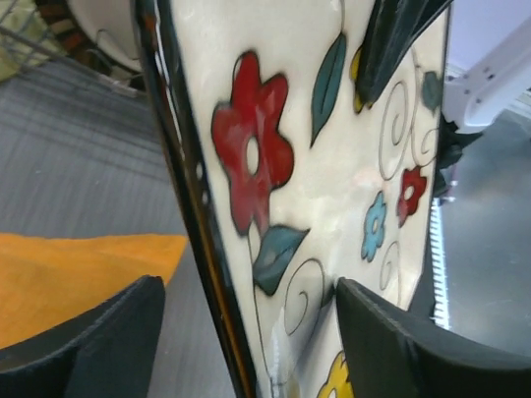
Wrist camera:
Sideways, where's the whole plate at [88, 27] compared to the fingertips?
Left by 18.1 centimeters.

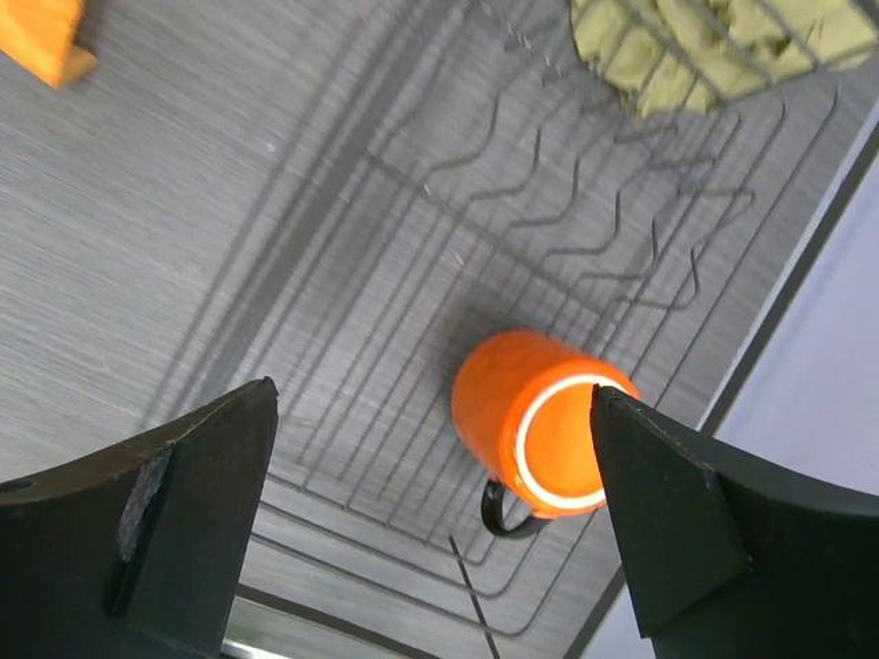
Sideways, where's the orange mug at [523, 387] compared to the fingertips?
Right by 4.3 centimeters.

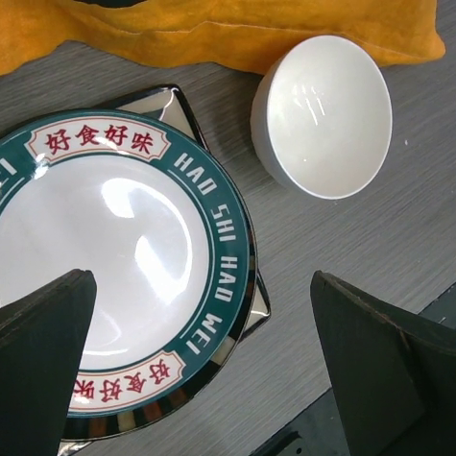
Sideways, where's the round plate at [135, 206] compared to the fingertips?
Left by 4.8 centimeters.

